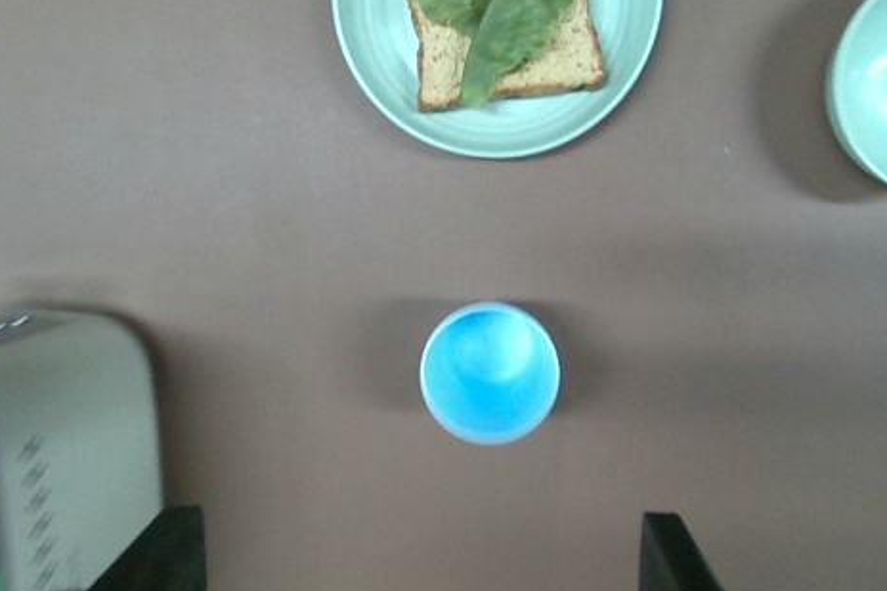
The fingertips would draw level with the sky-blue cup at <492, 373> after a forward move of 32.1 centimetres.
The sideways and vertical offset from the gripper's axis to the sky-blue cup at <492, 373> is 2.4 centimetres to the right and 3.3 centimetres down.
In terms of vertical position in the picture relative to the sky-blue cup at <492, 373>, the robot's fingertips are further down.
